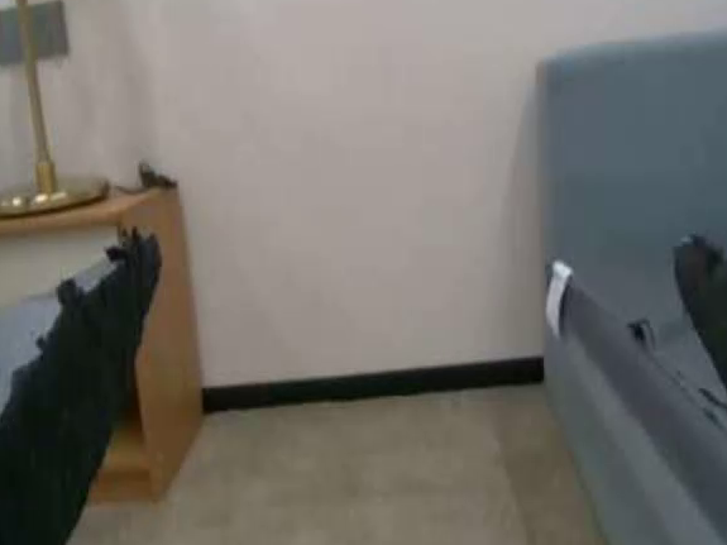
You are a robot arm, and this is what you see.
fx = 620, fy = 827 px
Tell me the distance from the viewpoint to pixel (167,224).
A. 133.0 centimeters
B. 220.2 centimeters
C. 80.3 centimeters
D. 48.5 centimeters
A
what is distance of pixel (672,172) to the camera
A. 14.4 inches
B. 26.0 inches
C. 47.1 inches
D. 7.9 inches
C
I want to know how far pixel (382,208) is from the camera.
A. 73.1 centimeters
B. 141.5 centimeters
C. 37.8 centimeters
B
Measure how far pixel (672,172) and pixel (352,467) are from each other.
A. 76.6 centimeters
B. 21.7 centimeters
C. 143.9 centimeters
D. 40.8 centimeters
A
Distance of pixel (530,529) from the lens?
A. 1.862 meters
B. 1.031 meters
B
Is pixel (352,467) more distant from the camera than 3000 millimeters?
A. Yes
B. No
B
